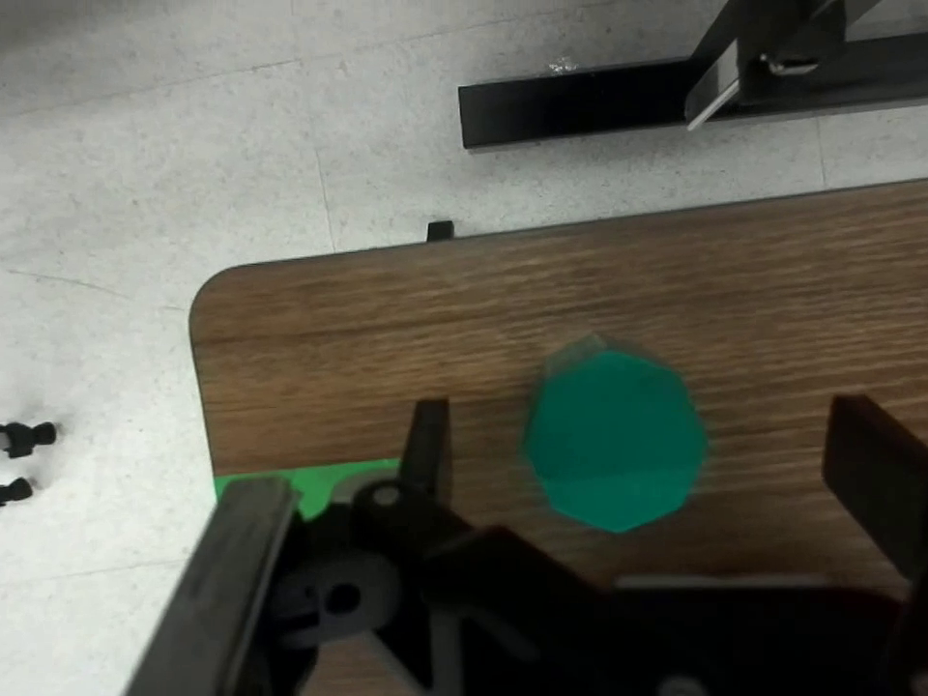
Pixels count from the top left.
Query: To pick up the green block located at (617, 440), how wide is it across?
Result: 3.7 centimeters.
